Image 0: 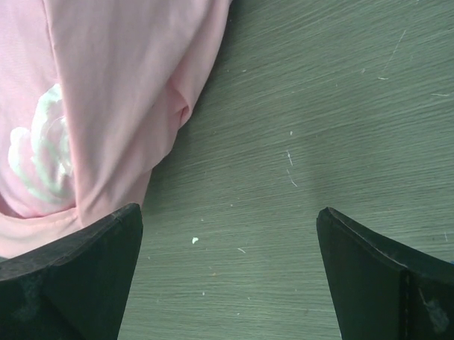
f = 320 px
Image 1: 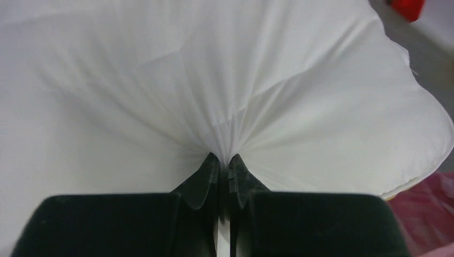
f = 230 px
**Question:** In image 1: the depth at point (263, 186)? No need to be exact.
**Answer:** 88 mm.

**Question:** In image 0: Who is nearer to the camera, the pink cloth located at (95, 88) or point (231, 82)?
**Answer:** The pink cloth located at (95, 88).

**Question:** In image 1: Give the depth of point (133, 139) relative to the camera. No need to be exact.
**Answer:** 221 mm.

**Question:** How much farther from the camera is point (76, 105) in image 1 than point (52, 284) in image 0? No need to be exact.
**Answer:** 149 mm.

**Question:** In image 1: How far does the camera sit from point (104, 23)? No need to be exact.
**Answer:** 224 mm.

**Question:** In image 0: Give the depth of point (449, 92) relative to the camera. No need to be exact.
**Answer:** 252 mm.

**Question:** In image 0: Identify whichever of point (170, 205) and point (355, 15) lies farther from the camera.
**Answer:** Point (170, 205).

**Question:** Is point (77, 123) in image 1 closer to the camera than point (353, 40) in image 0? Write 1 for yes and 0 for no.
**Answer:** 1

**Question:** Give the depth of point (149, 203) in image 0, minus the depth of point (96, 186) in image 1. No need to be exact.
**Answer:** 211 mm.

